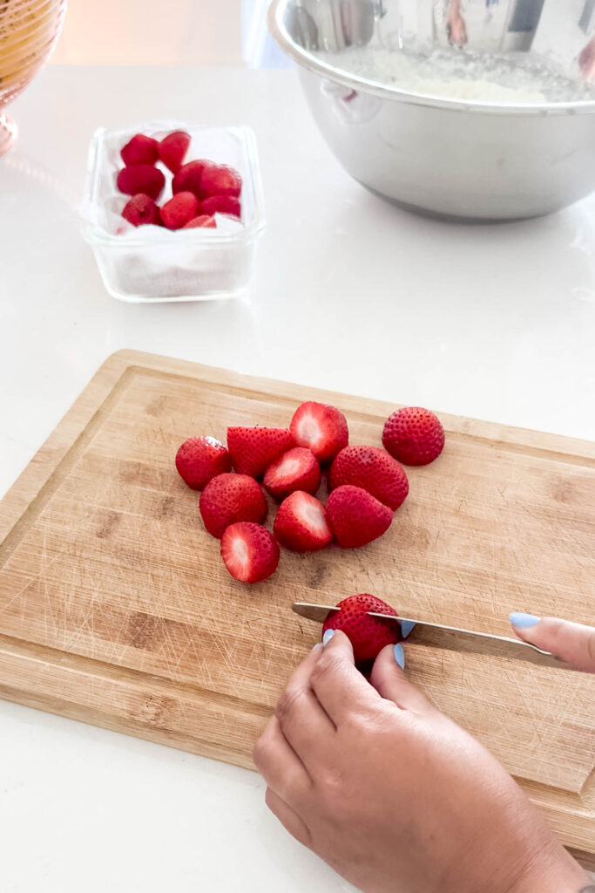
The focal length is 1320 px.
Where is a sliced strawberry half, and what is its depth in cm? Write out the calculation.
Pixel: (357, 516)
Endpoints: (329, 495), (381, 535)
Span in pixels = √((381 − 329)² + (535 − 495)²) = 66 px
Physical span ≈ 3.3 cm
Depth = focal length × physical span ÷ span in pixels = 1320 × 3.3 ÷ 66 = 66.0 cm
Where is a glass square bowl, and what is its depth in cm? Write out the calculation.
Pixel: (161, 246)
Endpoints: (83, 224), (263, 219)
Span in pixels = √((263 − 83)² + (224 − 219)²) = 180 px
Physical span ≈ 11.2 cm
Depth = focal length × physical span ÷ span in pixels = 1320 × 11.2 ÷ 180 = 82.1 cm
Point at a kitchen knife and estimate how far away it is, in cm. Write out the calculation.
Pixel: (453, 637)
Endpoints: (295, 604), (573, 669)
Span in pixels = √((573 − 295)² + (669 − 604)²) = 285 px
Physical span ≈ 13.2 cm
Depth = focal length × physical span ÷ span in pixels = 1320 × 13.2 ÷ 285 = 61.1 cm
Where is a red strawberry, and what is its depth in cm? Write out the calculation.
Pixel: (371, 473)
Endpoints: (334, 457), (408, 490)
Span in pixels = √((408 − 334)² + (490 − 457)²) = 81 px
Physical span ≈ 4.2 cm
Depth = focal length × physical span ÷ span in pixels = 1320 × 4.2 ÷ 81 = 68.4 cm
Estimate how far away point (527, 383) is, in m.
0.798
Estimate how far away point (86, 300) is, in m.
0.848
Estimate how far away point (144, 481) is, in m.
0.710
